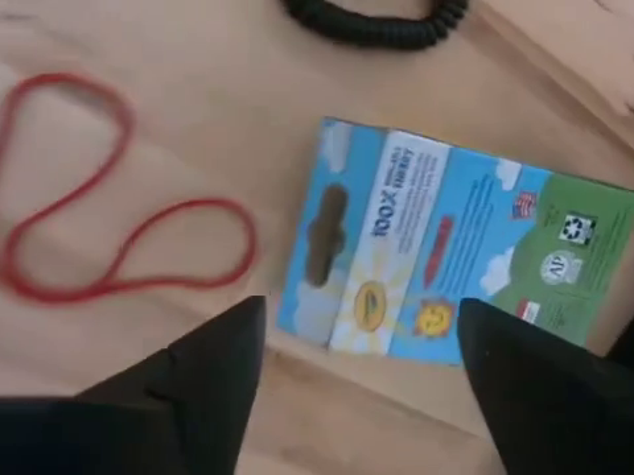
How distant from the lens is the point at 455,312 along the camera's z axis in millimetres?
143

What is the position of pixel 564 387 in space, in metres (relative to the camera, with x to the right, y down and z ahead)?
(0.039, 0.023, 0.065)

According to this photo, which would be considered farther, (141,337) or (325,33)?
(141,337)

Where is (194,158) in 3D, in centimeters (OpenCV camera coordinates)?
(-3.9, -2.5, 13.9)

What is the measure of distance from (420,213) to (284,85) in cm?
6.0

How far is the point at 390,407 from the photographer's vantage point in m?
0.180

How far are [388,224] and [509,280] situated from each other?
49 millimetres

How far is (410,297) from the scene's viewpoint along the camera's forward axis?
138 millimetres

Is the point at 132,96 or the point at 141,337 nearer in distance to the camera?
the point at 132,96

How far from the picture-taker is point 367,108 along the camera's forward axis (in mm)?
145

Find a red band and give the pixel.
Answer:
(77, 193)

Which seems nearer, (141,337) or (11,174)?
(11,174)

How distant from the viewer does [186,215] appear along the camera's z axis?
0.144 meters

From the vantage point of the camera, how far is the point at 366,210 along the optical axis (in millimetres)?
128

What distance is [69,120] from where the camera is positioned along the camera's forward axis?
0.130 metres

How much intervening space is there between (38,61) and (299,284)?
0.100 m

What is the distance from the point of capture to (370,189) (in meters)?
0.126

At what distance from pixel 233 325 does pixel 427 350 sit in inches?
3.31
